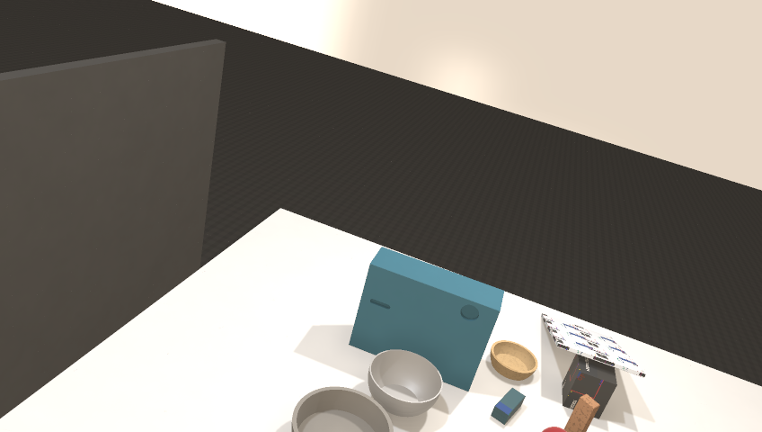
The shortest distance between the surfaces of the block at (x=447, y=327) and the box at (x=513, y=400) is 42 mm.
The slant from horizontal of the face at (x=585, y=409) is 90°.
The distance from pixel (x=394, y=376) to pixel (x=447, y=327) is 94 mm.
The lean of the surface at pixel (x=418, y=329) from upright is 0°.
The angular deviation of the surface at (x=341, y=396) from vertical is 7°.
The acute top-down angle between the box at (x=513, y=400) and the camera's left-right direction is 52°.
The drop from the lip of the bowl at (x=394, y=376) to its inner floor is 41 mm.
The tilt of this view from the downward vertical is 65°.
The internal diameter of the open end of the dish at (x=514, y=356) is 62 mm.
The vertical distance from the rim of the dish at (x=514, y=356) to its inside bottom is 18 mm.
